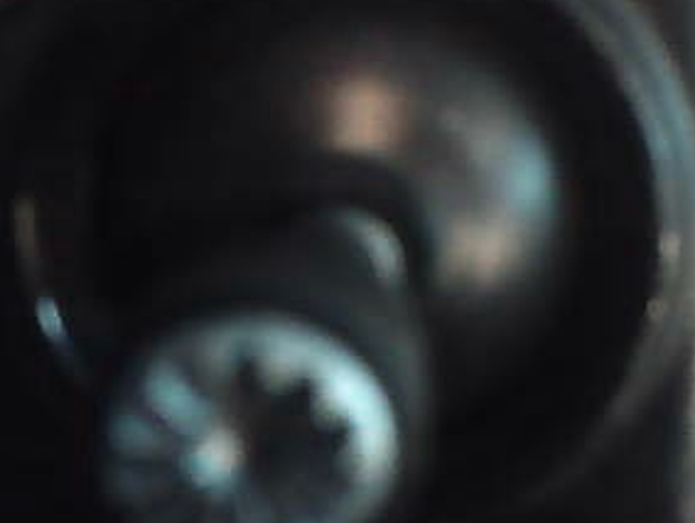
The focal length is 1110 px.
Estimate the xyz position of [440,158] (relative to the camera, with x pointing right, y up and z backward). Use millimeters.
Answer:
(5, 5, -59)

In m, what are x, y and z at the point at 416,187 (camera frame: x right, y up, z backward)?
(0.004, 0.004, -0.059)

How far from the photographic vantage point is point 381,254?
0.192 ft

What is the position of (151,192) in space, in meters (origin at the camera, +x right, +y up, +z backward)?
(-0.011, 0.004, -0.063)

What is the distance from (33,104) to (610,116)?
0.103 feet

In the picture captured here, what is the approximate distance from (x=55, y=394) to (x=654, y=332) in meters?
0.034

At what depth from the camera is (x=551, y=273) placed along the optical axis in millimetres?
60

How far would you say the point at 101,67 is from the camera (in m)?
0.063

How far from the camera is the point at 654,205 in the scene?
2.25 inches

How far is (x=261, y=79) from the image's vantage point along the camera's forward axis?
6.0cm

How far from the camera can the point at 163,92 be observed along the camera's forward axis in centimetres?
6.2

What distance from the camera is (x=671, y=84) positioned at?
0.055m

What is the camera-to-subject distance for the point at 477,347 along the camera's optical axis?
0.061m

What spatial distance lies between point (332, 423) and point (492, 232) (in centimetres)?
1.4

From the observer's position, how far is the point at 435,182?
0.193 ft
